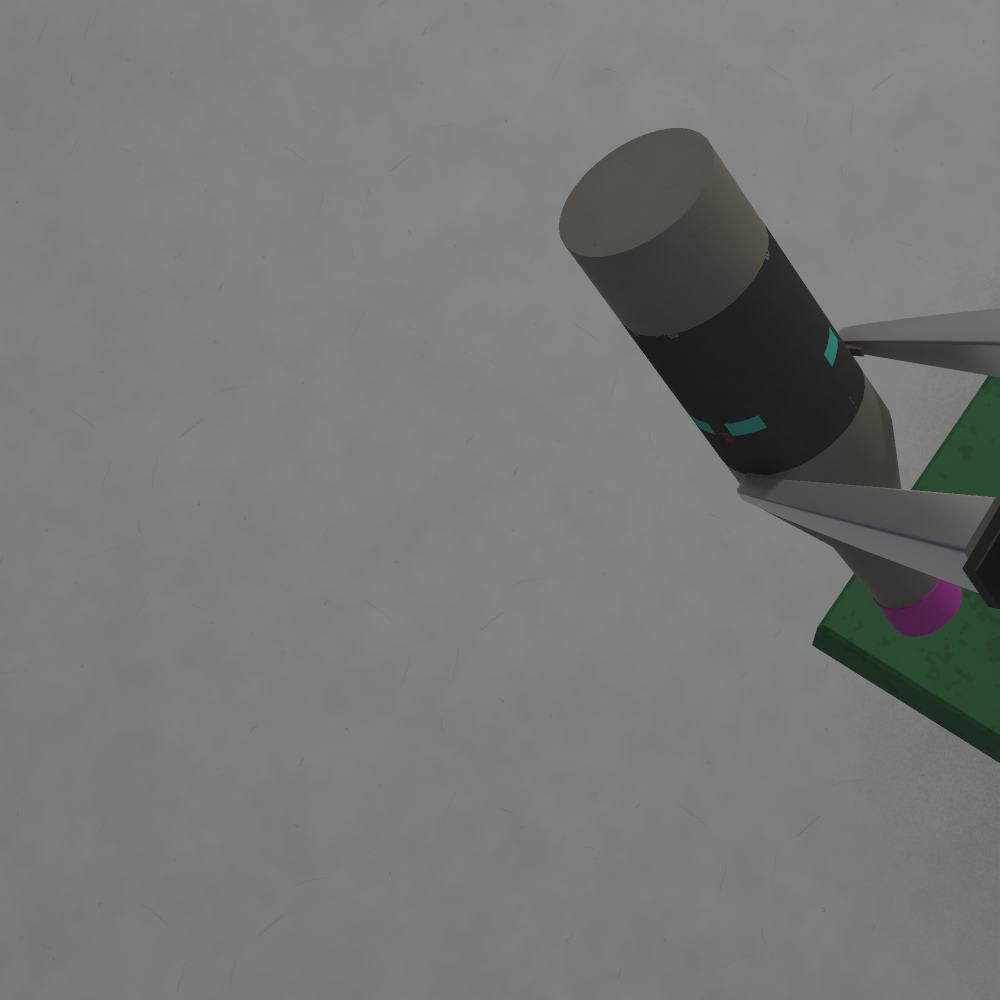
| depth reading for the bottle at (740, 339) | 97 cm |
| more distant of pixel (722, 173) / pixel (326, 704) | pixel (326, 704) |
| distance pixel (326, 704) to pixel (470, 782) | 13 cm |
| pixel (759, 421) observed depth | 100 cm |
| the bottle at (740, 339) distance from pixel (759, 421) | 4 cm |
